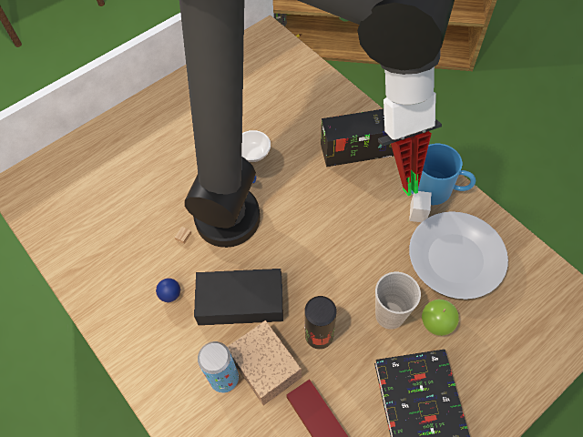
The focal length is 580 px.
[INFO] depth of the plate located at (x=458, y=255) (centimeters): 114.6
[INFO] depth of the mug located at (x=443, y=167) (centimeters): 122.6
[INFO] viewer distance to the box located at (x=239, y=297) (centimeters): 106.4
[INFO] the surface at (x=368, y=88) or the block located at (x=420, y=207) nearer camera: block located at (x=420, y=207)
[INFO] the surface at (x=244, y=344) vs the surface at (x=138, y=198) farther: surface at (x=138, y=198)
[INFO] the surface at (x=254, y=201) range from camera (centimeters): 118.3
